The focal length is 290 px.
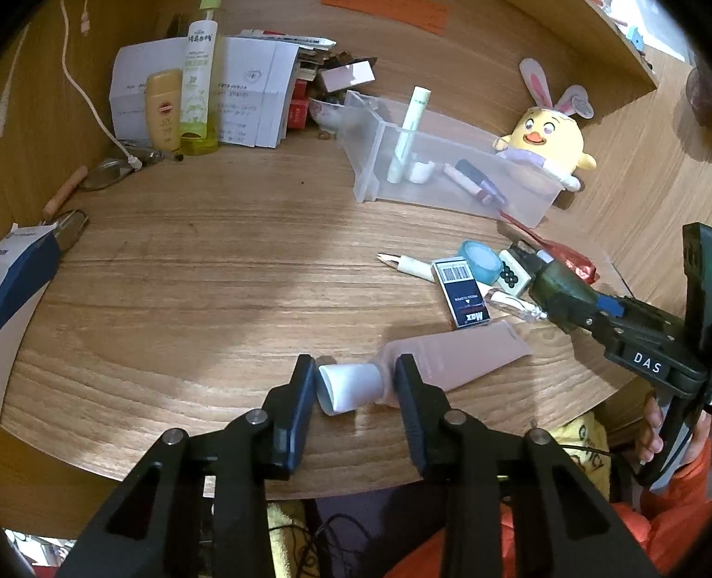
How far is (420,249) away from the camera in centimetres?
22.3

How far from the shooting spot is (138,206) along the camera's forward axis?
0.186 metres

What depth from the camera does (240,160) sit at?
268 mm

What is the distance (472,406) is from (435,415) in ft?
0.242

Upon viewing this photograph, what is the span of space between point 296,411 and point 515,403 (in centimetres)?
13.3

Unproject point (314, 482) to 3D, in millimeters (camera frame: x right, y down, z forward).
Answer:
(-17, 79, 96)

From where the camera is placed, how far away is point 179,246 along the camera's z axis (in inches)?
6.61

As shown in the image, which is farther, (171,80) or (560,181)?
(560,181)

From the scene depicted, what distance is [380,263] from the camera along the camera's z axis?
0.654 ft

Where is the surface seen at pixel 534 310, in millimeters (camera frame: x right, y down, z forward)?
(139, 17, 191)

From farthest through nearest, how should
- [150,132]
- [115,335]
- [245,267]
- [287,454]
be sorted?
[150,132], [245,267], [115,335], [287,454]

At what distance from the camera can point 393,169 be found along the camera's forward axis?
236mm

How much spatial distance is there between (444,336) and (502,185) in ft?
0.677

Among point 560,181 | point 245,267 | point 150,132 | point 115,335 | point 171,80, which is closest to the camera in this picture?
point 115,335

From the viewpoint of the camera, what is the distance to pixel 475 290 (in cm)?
17.8

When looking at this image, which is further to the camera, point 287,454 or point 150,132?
point 150,132

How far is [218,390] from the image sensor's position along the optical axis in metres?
0.114

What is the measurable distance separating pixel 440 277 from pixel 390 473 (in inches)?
4.76

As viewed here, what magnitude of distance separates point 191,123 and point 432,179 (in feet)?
0.862

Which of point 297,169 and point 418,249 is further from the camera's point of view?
point 297,169

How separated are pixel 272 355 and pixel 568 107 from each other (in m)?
0.637

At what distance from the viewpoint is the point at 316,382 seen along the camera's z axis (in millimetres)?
109

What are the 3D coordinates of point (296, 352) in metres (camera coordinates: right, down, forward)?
(-0.030, 0.032, 0.138)
